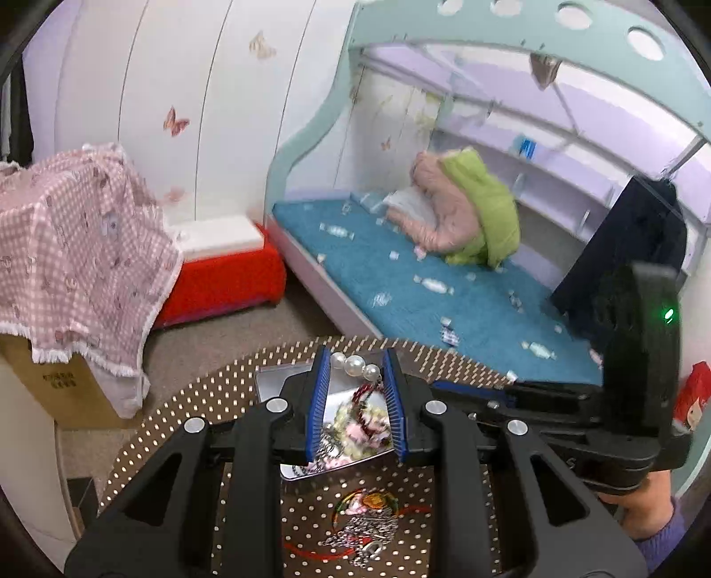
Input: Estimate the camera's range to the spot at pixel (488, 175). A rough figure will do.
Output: 1.2 m.
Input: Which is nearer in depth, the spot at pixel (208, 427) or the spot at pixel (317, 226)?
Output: The spot at pixel (208, 427).
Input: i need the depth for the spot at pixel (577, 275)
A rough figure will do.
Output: 0.9 m.
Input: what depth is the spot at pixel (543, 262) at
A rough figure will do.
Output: 1.3 m.
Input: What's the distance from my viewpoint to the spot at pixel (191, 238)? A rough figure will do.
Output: 1.0 m.
